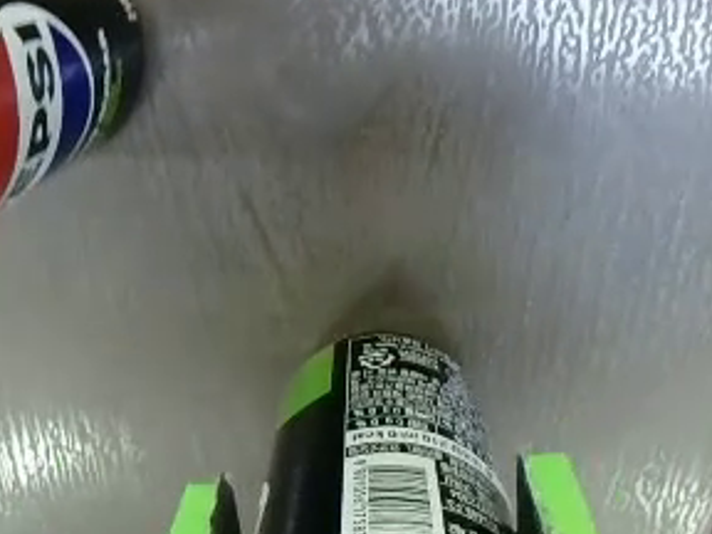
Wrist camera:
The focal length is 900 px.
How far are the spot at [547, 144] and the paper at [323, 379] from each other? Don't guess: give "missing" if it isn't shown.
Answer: missing
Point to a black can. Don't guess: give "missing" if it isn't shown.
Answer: [384, 470]
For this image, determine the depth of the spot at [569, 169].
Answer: 208 millimetres
